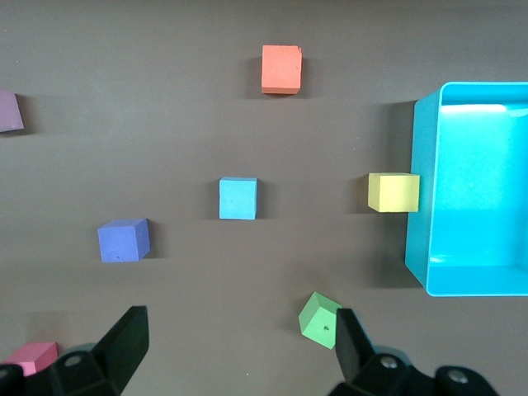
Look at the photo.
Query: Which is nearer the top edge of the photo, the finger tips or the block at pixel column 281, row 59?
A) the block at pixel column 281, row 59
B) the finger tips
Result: A)
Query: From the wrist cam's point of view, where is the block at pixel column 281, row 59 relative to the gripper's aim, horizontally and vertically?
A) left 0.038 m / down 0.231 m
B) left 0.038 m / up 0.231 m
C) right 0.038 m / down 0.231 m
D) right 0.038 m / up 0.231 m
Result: D)
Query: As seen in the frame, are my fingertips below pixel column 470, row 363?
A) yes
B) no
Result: B)
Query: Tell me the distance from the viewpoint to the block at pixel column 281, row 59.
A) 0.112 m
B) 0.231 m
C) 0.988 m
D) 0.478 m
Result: D)
